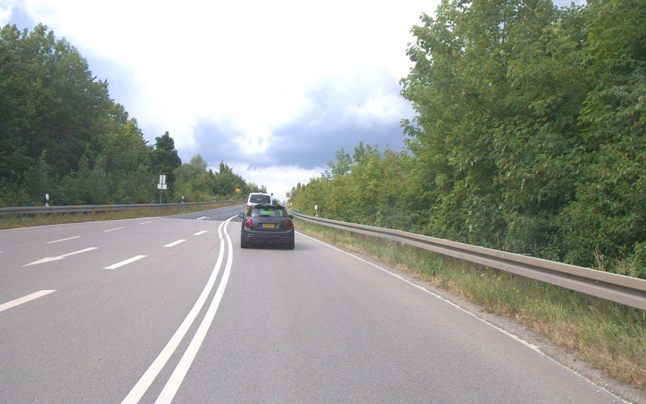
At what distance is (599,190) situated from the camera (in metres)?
10.0

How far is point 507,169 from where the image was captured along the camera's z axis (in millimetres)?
14264

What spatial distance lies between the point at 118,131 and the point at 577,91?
183 ft

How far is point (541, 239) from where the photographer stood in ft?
40.4

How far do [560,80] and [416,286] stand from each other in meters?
5.11

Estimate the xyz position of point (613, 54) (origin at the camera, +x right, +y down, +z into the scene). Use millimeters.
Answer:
(5279, -2558, 10629)

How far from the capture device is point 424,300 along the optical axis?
9.26m

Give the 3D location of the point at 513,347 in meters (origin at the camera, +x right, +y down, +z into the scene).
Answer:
(2.03, 1.48, 6.23)

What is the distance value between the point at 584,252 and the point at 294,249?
10129 millimetres

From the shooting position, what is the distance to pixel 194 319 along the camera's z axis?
24.9 feet

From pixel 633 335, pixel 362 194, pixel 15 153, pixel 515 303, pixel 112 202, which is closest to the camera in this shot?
pixel 633 335

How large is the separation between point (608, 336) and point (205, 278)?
24.4ft

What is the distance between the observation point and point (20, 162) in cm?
3343

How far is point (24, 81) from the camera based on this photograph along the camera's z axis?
42.1 metres

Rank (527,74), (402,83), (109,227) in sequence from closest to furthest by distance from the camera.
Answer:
(527,74) < (402,83) < (109,227)

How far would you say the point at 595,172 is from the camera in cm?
980

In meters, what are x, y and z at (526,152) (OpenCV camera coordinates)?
(4.46, -1.03, 12.77)

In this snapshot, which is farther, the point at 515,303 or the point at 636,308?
the point at 515,303

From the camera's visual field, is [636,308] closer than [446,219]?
Yes

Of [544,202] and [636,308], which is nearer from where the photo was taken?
[636,308]

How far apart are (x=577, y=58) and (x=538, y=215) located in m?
3.03

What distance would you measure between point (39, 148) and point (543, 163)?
3504cm

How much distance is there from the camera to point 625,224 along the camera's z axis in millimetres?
9072
